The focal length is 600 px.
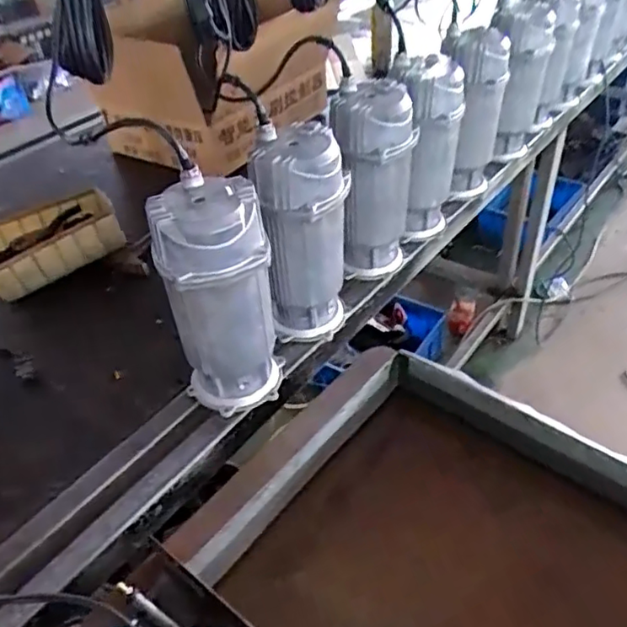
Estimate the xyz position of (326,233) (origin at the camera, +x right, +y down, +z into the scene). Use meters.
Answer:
(0.017, -0.107, 0.804)

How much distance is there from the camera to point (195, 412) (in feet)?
2.70

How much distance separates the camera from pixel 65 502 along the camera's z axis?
28.16 inches

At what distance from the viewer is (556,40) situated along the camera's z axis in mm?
1210

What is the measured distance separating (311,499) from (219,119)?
0.78 metres

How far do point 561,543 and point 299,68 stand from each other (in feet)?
3.58

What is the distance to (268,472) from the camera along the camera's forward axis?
29.40 inches

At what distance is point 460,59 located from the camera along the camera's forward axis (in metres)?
1.05

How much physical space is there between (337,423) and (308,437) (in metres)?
0.06

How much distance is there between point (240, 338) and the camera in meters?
0.74

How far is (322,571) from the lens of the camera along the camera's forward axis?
821 millimetres

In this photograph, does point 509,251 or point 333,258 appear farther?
point 509,251

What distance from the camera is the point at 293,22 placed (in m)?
1.22

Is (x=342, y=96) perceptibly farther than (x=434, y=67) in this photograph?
No

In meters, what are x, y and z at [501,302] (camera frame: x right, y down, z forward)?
(0.606, -0.037, 1.949)

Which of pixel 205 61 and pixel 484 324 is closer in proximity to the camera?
pixel 205 61

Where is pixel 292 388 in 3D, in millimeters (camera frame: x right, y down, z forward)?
(-30, 109, 884)

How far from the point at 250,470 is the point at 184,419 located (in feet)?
0.42

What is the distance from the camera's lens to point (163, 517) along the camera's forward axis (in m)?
0.75

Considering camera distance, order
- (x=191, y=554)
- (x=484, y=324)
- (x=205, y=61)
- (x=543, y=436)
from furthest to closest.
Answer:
(x=484, y=324), (x=205, y=61), (x=543, y=436), (x=191, y=554)

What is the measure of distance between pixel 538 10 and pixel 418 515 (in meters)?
1.00

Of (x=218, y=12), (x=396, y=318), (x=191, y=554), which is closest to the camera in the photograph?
(x=191, y=554)

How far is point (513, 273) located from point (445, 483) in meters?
1.21
